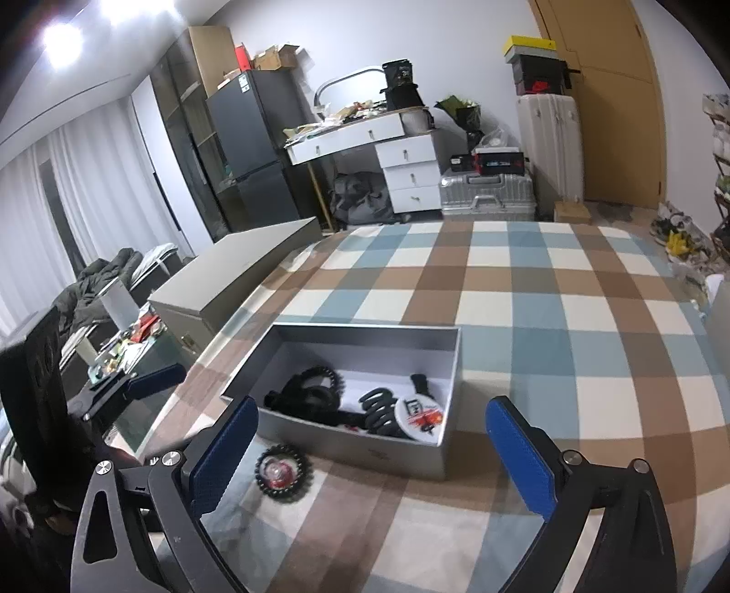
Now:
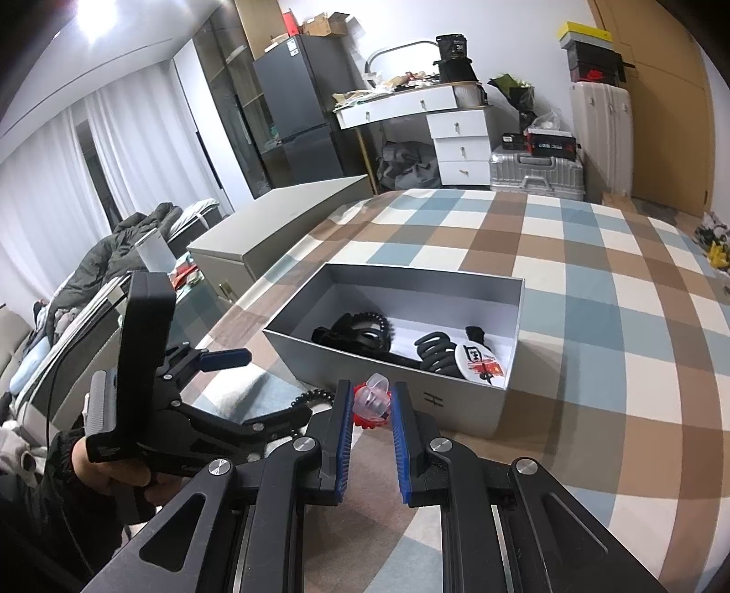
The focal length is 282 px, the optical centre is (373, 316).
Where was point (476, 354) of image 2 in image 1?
[416, 407]
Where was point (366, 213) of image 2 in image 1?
[315, 258]
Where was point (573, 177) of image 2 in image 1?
[523, 191]
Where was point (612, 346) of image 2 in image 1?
[562, 373]
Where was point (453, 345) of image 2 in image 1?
[394, 401]
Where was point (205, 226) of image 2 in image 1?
[165, 272]
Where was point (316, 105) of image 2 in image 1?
[267, 141]
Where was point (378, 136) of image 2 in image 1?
[329, 168]
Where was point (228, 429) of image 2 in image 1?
moved
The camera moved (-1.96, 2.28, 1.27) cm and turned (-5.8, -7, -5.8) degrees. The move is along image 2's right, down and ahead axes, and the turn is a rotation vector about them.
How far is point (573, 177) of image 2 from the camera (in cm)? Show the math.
Same point in image 1: (523, 191)
Lens distortion: too large to triangulate
Estimated depth: about 91.5 cm
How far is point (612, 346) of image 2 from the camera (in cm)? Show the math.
Same point in image 1: (562, 373)
Lens distortion: too large to triangulate
Estimated depth: about 18.1 cm
